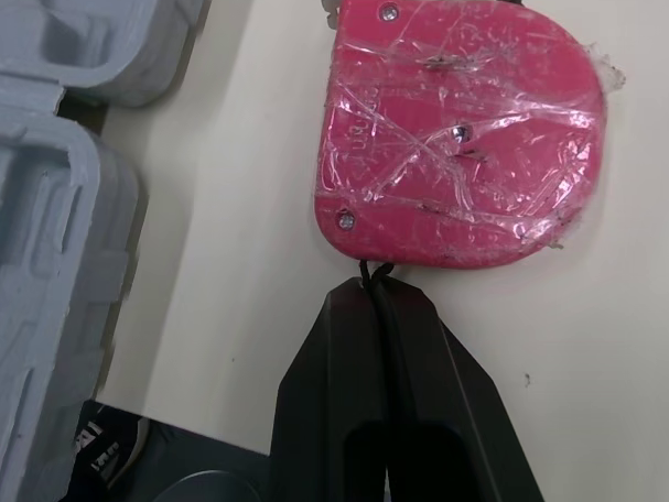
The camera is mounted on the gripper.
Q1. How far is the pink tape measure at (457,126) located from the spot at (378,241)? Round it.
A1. Roughly 0.03 m.

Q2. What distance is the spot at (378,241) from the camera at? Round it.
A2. 0.09 m, roughly.

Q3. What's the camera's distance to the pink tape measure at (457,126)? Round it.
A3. The camera is 0.09 m from the pink tape measure at (457,126).

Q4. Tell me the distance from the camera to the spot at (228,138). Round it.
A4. Depth: 0.11 m.

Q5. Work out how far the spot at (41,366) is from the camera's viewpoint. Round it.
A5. Its depth is about 0.09 m.

